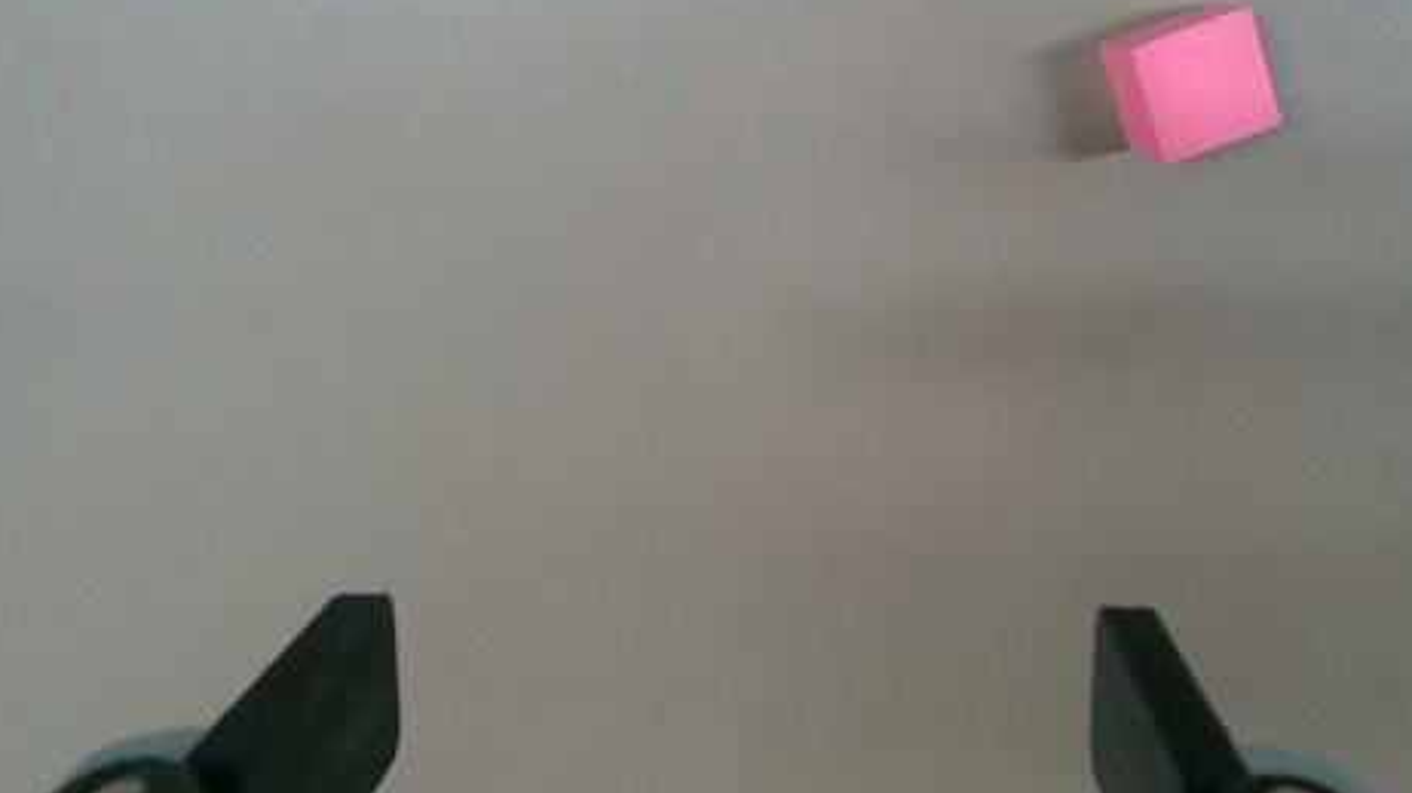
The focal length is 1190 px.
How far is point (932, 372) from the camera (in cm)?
64.6
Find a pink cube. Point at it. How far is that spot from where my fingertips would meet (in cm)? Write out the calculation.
Where the fingertips would meet: at (746, 673), depth ≈ 16.4 cm
Pink cube: at (1189, 71), depth ≈ 55.9 cm
Ahead = object depth - fingertip depth = 55.9 - 16.4 = 39.5 cm
Right of the fingertips ≈ 18.4 cm
Down from the fingertips ≈ -13.4 cm
Total distance = sqrt(ahead^2 + right^2 + down^2) = sqrt(39.5^2 + 18.4^2 + (-13.4)^2) = 45.6 cm
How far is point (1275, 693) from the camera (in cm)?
68.7
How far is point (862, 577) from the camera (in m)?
0.668
